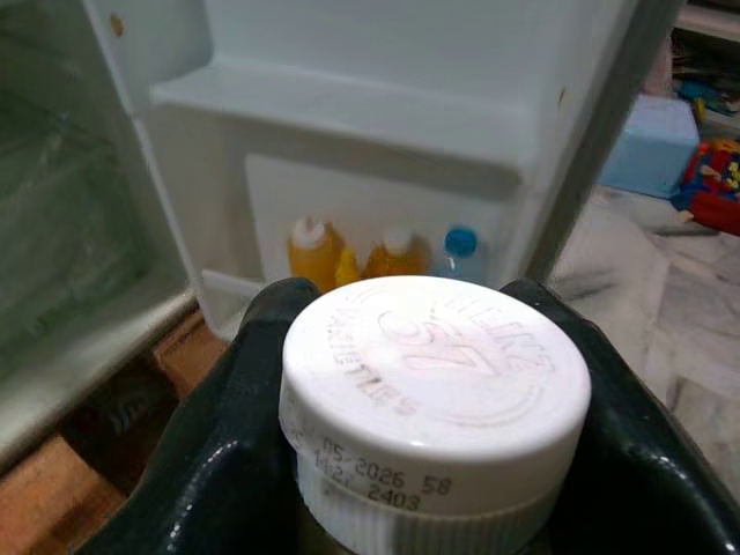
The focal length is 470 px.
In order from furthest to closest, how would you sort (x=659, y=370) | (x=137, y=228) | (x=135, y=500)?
(x=659, y=370), (x=137, y=228), (x=135, y=500)

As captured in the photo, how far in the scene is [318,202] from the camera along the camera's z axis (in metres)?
0.506

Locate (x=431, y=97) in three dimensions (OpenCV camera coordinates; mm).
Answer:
(52, -144, 383)

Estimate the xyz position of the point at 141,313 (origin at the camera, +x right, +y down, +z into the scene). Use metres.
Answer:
(-0.337, 0.061, 0.687)

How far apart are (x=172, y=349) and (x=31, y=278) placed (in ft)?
0.703

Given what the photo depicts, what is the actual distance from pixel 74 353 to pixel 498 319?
2.358 feet

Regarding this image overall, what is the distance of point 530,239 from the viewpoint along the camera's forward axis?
1.222ft

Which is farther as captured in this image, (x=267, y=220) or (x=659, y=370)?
(x=659, y=370)

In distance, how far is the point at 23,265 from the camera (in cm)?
54.7

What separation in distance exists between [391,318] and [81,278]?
680mm

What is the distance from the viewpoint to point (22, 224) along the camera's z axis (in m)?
0.524

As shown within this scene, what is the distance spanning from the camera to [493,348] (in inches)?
2.51

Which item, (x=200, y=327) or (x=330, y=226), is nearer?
(x=330, y=226)

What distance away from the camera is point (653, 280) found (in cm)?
113.2

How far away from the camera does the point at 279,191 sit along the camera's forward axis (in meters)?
0.520

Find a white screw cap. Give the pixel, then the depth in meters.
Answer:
[434, 387], 0.058 meters

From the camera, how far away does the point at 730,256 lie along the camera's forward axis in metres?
1.209

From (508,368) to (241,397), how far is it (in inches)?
1.38
